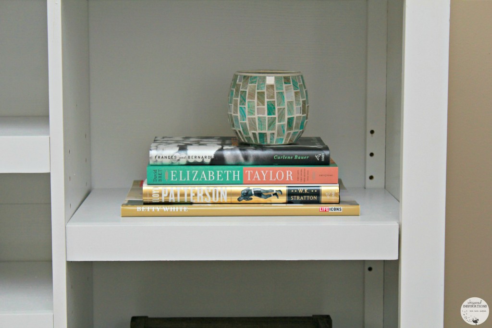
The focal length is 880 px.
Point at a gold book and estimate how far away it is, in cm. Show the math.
Pixel: (229, 210)
Edges: (121, 206), (359, 210)
Size in the image = √((359 - 121)² + (210 - 206)²) = 238 px
True size ≈ 28.5 cm
Depth = focal length × true size / size in the image = 880 × 28.5 / 238 = 105.4 cm
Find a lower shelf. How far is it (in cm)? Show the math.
Pixel: (231, 235)
Edges: (66, 235), (396, 232)
Size in the image = √((396 - 66)² + (235 - 232)²) = 330 px
True size ≈ 38.2 cm
Depth = focal length × true size / size in the image = 880 × 38.2 / 330 = 101.9 cm
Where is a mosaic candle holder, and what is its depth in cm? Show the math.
Pixel: (268, 106)
Edges: (229, 104), (308, 107)
Size in the image = √((308 - 229)² + (107 - 104)²) = 79 px
True size ≈ 9.6 cm
Depth = focal length × true size / size in the image = 880 × 9.6 / 79 = 106.9 cm
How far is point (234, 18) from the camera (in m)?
1.216
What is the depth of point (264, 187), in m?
1.061
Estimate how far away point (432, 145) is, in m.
1.003
